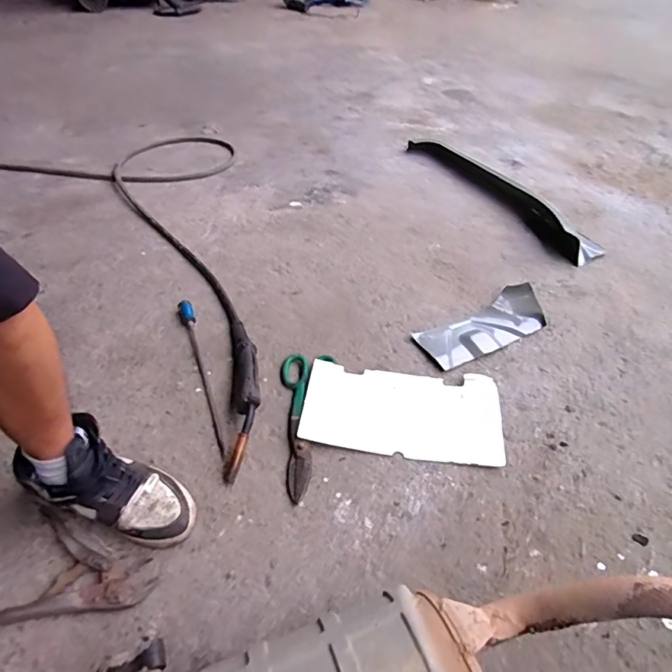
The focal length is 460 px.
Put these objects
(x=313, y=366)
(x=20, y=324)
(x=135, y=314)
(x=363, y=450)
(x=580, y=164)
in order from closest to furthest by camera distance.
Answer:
(x=20, y=324) < (x=363, y=450) < (x=313, y=366) < (x=135, y=314) < (x=580, y=164)

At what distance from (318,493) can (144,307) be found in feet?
1.906

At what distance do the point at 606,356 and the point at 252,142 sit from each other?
1444mm

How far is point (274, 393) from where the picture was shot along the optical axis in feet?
2.822

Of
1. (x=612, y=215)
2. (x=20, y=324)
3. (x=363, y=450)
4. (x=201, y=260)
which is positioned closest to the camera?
(x=20, y=324)

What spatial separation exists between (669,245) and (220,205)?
1.265 meters

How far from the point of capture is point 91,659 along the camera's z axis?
0.572 meters

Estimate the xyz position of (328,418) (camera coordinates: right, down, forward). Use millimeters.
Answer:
(-14, 144, 808)

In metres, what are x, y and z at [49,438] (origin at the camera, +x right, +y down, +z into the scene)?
(-0.335, 0.120, 0.541)

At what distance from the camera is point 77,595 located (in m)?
0.606

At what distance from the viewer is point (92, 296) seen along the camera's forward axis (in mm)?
1038

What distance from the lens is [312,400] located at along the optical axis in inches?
32.60

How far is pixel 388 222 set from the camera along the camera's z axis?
51.88 inches

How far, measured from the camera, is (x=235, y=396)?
0.837 metres

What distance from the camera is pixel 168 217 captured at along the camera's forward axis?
1297 mm

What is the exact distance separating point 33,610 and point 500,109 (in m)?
2.255

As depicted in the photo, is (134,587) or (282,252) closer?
(134,587)

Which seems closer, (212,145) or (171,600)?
(171,600)

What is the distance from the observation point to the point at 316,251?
119.4 centimetres

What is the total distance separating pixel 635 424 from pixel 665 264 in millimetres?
599

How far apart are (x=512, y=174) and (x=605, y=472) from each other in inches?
44.96

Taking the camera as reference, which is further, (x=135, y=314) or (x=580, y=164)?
(x=580, y=164)

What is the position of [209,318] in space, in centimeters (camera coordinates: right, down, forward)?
(-27.2, -3.9, 100.3)
